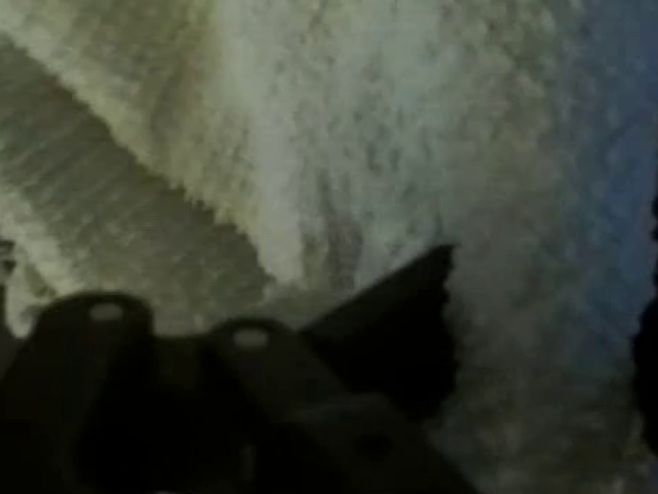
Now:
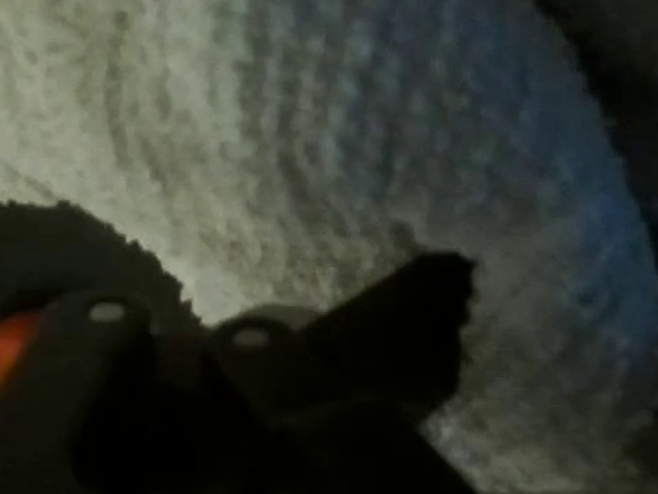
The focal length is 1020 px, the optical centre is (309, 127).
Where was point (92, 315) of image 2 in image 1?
on the gripper
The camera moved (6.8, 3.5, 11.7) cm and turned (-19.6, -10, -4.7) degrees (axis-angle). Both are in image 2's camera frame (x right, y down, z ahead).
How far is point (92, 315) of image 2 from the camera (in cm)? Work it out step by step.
Match in image 1: it moves with the camera, so can't triangulate
Estimated depth ≈ 12.6 cm
